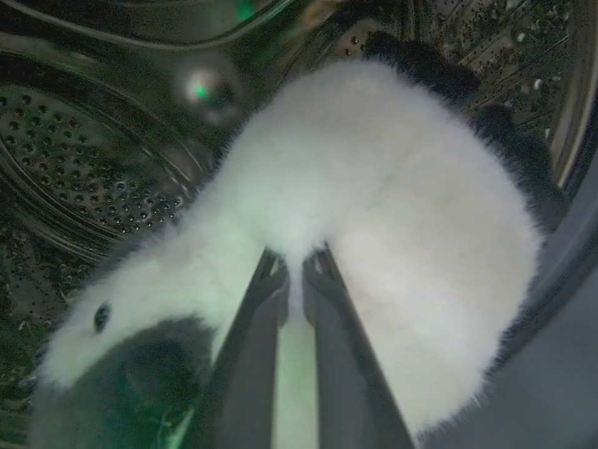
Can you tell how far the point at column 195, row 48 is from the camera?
31.0 cm.
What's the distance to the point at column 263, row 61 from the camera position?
34.0 cm.
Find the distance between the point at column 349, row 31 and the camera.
35.1 cm.
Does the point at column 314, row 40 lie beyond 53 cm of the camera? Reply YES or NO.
NO.
